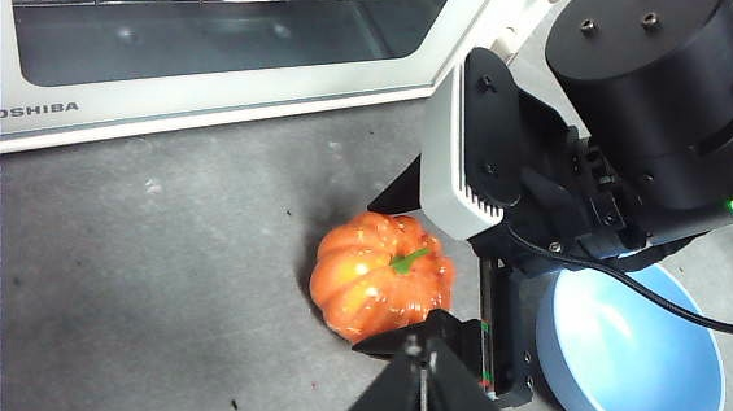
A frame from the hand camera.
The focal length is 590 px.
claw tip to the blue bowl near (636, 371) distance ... 345 mm
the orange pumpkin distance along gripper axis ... 190 mm
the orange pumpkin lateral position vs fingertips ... Left: 25 mm
